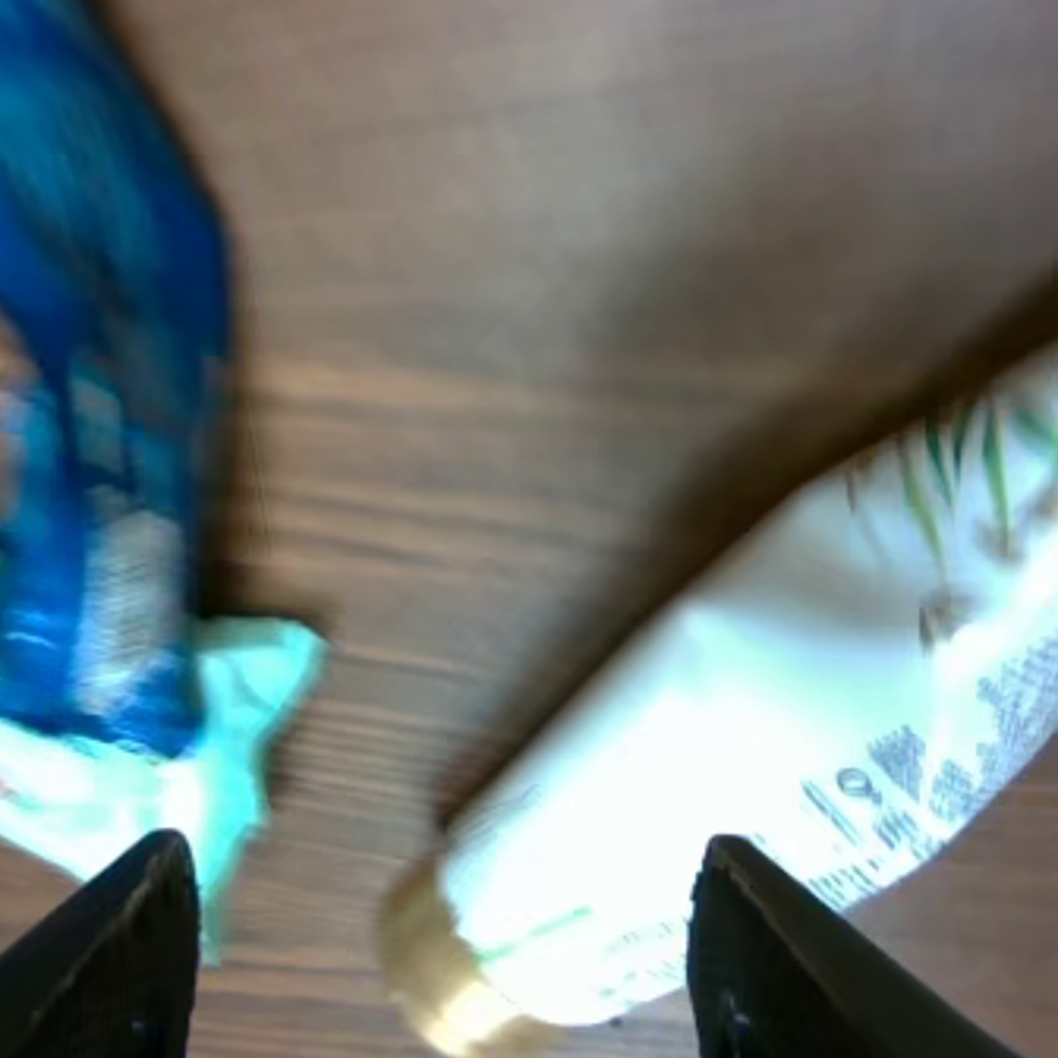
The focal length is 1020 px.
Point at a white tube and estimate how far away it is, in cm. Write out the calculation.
Location: (848, 681)
Edges: (801, 492), (1032, 750)
Apparent span = √((1032 − 801)² + (750 − 492)²) = 346 px
Real span ≈ 5.4 cm
Distance from the camera = focal length × real span / apparent span = 1020 × 5.4 / 346 = 15.9 cm
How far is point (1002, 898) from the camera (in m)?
0.219
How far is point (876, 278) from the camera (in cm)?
17.9
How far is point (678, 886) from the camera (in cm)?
17.8
